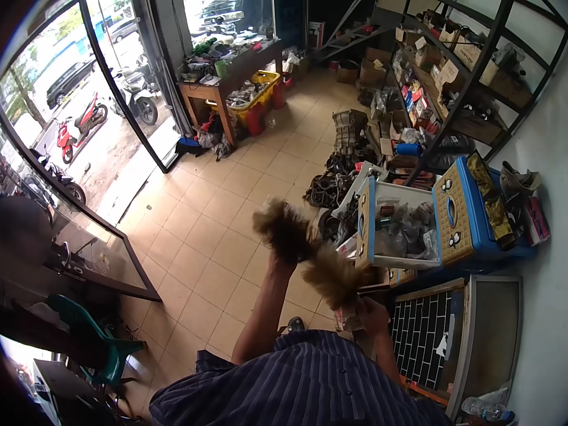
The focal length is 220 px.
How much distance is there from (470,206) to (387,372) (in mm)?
606

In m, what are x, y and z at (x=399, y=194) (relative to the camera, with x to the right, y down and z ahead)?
(0.568, -0.090, 0.968)

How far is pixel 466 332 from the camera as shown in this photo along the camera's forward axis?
0.477 metres

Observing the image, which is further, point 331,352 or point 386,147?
point 386,147

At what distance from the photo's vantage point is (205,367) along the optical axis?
0.272m

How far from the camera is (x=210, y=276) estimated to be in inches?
66.32

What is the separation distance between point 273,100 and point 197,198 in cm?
153.8

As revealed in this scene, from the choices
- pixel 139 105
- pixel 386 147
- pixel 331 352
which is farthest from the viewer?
pixel 139 105

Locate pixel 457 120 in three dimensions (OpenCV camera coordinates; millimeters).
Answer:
(835, -459, 741)

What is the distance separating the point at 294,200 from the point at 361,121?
108.2 centimetres

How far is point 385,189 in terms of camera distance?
975 mm

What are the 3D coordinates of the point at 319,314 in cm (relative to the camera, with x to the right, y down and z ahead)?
(24.7, 75.6, 148.1)

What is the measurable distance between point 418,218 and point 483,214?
429 mm

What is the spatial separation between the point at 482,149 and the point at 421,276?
1.025 m

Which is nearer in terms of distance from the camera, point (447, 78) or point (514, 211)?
point (514, 211)

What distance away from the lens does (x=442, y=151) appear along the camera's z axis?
1.075 metres

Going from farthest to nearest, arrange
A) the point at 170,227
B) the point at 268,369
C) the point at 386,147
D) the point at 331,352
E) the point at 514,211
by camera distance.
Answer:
the point at 170,227
the point at 386,147
the point at 514,211
the point at 331,352
the point at 268,369

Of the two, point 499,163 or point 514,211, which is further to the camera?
point 499,163

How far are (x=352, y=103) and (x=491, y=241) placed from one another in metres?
2.650

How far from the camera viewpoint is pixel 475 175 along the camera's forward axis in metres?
0.573

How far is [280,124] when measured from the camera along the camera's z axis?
8.751ft

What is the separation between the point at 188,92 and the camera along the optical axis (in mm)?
1785

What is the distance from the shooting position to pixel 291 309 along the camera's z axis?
56.44 inches
